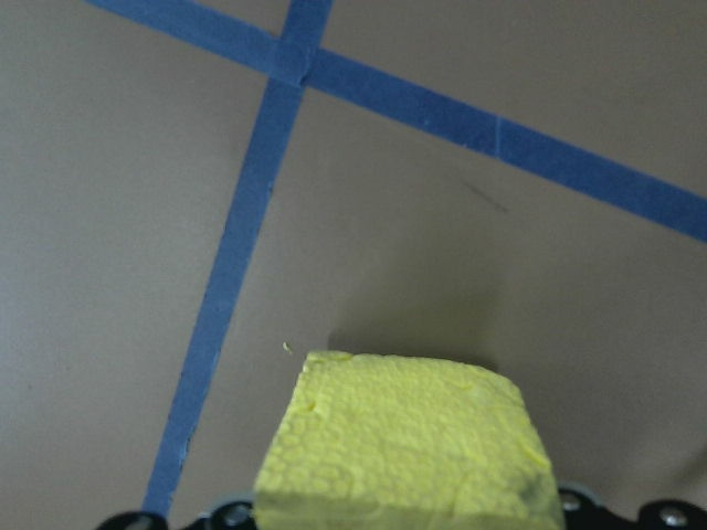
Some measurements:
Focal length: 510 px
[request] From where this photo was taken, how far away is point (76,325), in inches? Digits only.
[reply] 7.7
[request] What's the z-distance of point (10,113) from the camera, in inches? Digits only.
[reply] 7.0
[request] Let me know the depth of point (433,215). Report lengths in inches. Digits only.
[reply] 6.6
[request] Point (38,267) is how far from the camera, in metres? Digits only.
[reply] 0.193
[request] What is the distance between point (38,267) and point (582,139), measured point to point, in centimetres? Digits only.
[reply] 19.7
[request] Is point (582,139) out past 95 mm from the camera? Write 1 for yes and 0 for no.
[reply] 1
